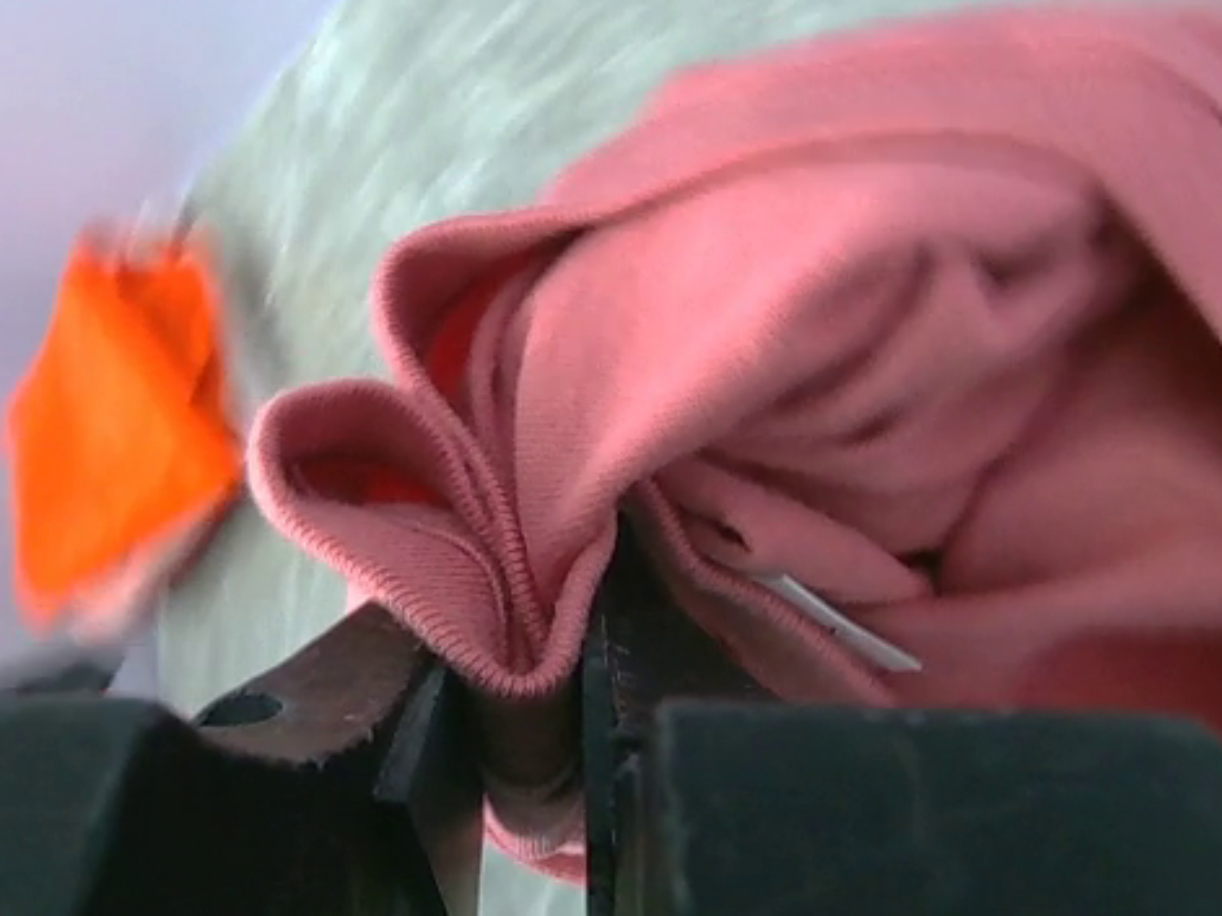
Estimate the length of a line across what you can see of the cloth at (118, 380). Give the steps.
Actual span ≈ 30.8 cm
Opposite edges: (108, 237), (136, 615)
Span in pixels = √((136 − 108)² + (615 − 237)²) = 379 px
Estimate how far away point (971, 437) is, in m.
0.150
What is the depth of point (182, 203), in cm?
87.1
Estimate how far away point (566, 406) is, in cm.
11.8
